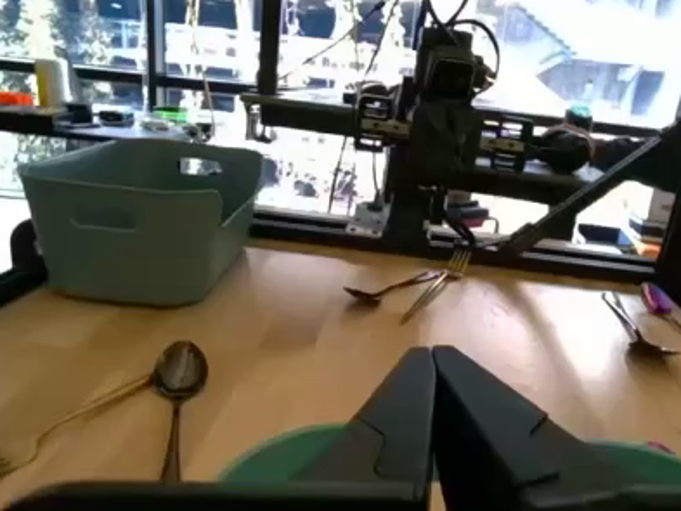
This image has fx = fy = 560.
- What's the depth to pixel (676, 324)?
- Approximately 24.0 in.
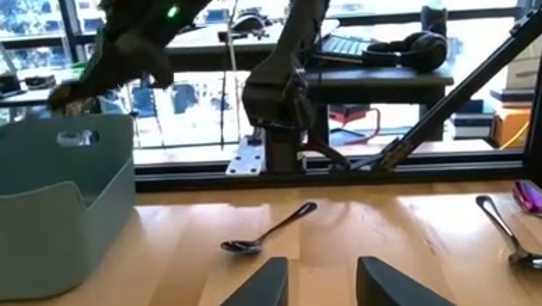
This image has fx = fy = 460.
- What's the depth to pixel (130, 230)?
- Approximately 21.8 in.
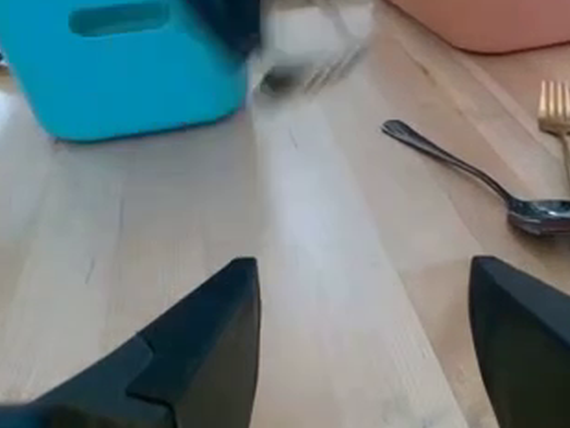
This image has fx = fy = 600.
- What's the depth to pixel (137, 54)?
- Approximately 15.0 in.
